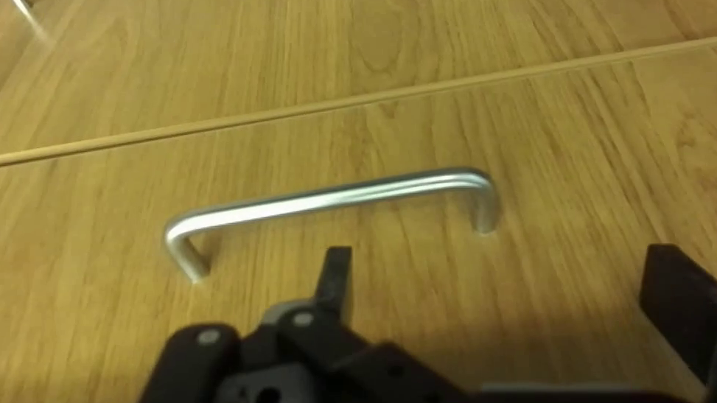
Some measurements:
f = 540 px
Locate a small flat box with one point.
This photo doesn't show any small flat box.

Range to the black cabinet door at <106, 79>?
I don't see the black cabinet door anywhere in the frame.

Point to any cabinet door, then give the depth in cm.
<373, 12>, 28.7 cm

